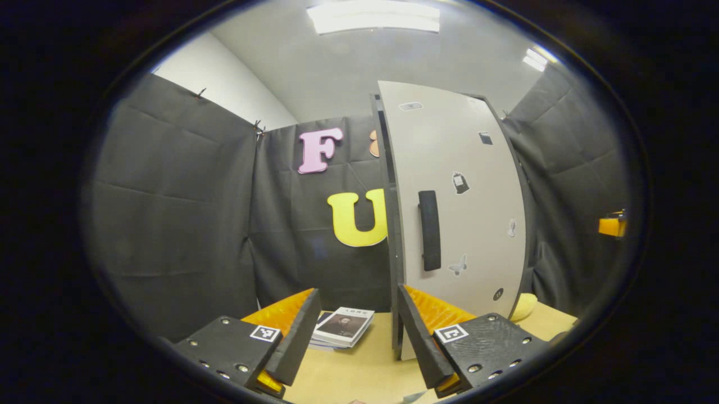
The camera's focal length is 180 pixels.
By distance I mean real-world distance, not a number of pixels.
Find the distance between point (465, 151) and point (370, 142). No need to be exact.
About 0.78 meters.
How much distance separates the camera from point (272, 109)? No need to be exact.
About 2.21 meters.
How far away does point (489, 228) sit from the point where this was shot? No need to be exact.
About 0.37 meters.
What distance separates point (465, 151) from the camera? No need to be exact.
About 0.41 meters.
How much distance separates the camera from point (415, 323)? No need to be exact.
About 0.08 meters.
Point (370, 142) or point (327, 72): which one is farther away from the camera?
Point (327, 72).
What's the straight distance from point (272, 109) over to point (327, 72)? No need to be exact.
About 1.07 meters.
